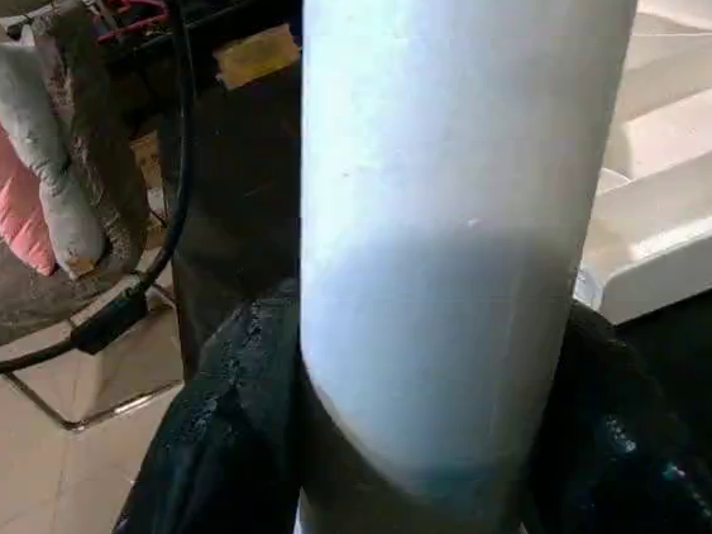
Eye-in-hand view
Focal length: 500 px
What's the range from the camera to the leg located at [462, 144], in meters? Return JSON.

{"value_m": 0.054}

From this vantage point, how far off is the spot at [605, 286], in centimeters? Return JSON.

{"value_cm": 20.1}

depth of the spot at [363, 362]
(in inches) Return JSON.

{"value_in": 2.6}

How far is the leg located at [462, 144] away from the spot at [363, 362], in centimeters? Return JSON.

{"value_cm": 3.1}

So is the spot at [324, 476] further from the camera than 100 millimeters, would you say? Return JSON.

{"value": false}

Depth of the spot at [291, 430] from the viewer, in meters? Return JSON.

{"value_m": 0.072}

